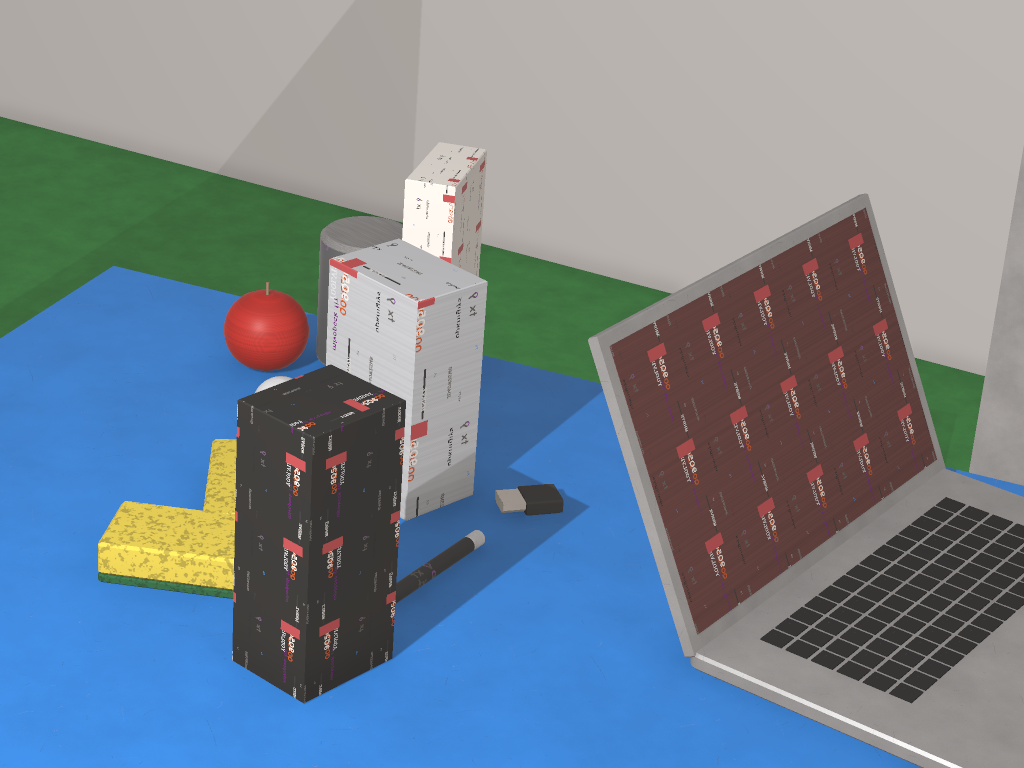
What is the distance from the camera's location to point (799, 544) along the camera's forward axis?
1.669 metres

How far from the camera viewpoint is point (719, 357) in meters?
1.625

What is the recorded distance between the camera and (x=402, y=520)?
1.722m

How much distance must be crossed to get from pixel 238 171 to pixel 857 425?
3132 millimetres

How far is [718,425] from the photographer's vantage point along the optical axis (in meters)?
1.615

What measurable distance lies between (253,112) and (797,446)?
3.124 metres

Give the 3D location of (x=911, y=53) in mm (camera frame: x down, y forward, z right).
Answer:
(-543, 4011, 657)

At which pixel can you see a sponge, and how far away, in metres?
(169, 549), 1.605 metres

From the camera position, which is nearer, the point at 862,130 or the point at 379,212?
the point at 862,130

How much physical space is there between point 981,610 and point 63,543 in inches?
24.53

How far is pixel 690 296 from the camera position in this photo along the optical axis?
161.0 cm

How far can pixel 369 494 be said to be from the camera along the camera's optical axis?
1482 mm

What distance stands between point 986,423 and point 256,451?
1.726m

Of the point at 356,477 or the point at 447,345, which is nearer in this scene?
the point at 356,477

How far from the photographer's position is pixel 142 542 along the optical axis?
1.611 m

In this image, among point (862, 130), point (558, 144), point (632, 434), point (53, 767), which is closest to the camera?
point (53, 767)

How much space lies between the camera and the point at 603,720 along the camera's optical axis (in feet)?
4.958

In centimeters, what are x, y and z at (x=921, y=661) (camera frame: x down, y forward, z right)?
(17.9, 157.6, 26.5)
